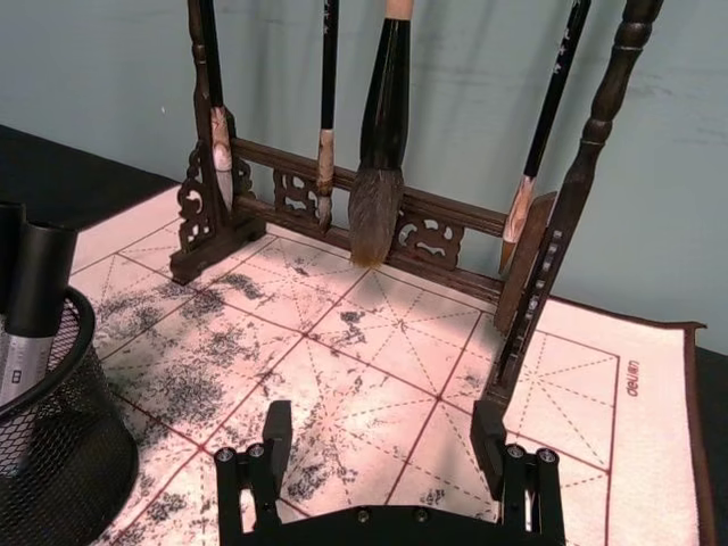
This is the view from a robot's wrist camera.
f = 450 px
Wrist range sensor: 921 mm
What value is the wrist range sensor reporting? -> 921 mm
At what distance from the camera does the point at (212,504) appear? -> 21.2 cm or so.
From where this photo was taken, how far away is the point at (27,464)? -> The camera is 15.8 cm from the point at (27,464).
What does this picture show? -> A robot gripper reaches toward a dark wooden rack with hanging calligraphy brushes, with a black mesh holder of dark-capped objects off to the left.
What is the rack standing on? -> A pale, ink-stained mat with red grid lines
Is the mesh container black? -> Yes, it is black.
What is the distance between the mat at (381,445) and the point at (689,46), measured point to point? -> My estimate is 29.0 cm.
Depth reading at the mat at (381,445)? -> Around 24.3 cm.
